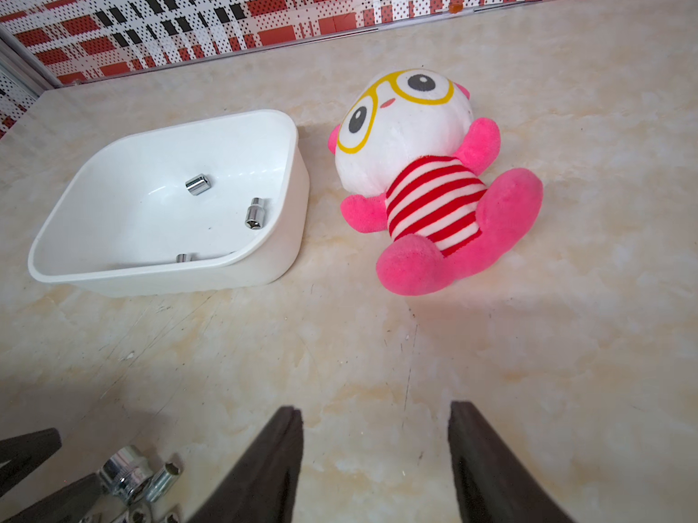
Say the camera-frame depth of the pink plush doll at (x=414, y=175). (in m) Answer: About 0.215 meters.
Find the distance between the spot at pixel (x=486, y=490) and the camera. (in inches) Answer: The camera is 2.7 inches from the spot at pixel (x=486, y=490).
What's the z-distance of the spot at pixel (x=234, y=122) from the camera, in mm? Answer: I'd estimate 319 millimeters.
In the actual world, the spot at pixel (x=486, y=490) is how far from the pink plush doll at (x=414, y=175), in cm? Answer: Roughly 18.2 centimeters.
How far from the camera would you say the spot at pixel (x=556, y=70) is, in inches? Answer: Approximately 13.0 inches.
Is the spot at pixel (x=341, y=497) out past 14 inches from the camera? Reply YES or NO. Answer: NO
